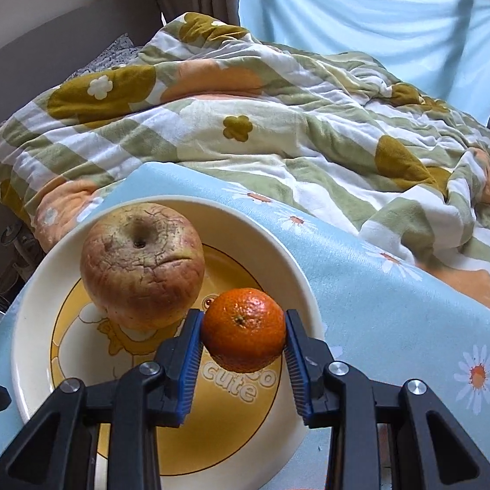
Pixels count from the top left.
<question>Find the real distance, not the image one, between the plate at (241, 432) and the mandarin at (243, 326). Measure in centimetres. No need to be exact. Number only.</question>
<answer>8</answer>
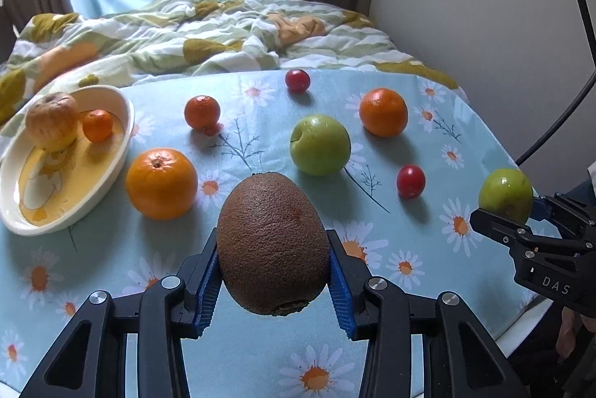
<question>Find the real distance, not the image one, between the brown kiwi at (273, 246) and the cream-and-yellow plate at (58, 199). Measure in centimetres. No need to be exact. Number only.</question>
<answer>24</answer>
